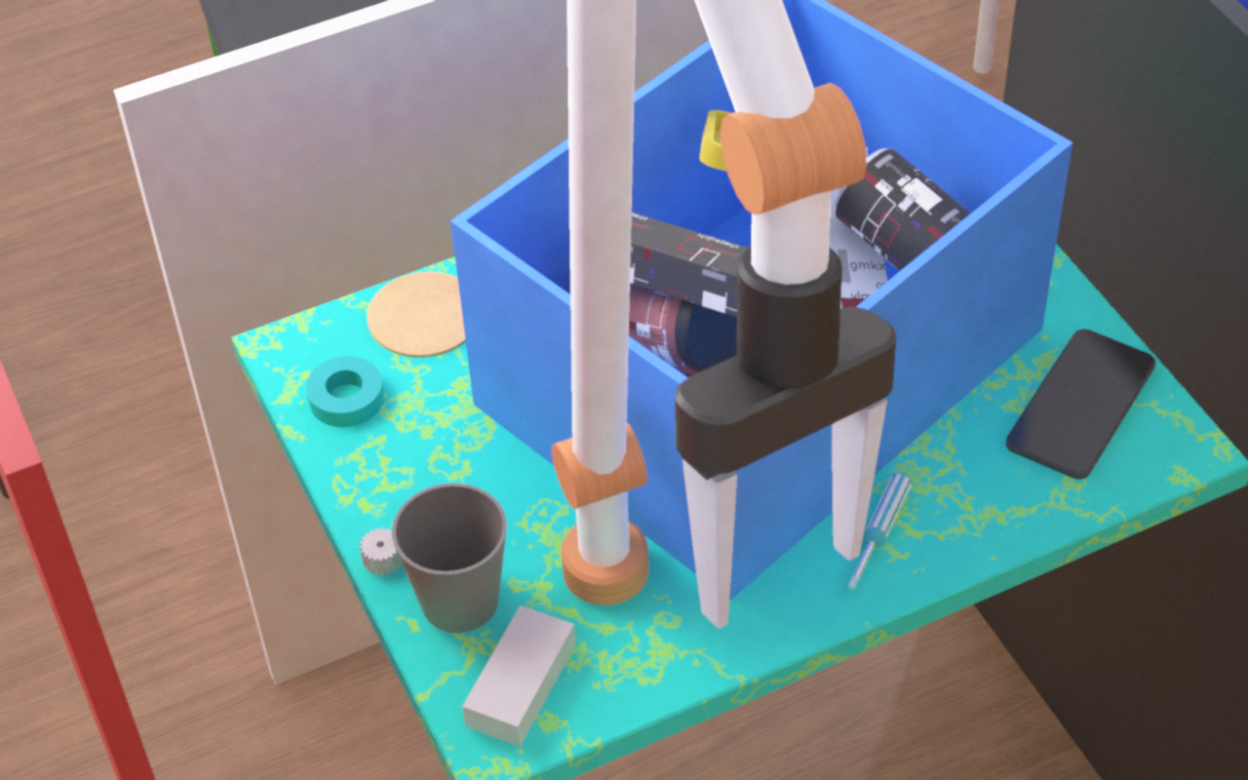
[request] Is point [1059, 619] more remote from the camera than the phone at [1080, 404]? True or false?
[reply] True
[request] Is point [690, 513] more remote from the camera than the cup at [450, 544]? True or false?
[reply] False
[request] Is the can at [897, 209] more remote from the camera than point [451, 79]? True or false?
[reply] False
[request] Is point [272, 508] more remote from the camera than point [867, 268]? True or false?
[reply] True
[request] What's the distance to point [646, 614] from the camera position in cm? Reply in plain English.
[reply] The depth is 176 centimeters.
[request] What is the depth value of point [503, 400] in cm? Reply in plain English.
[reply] I'd say 186 centimeters.
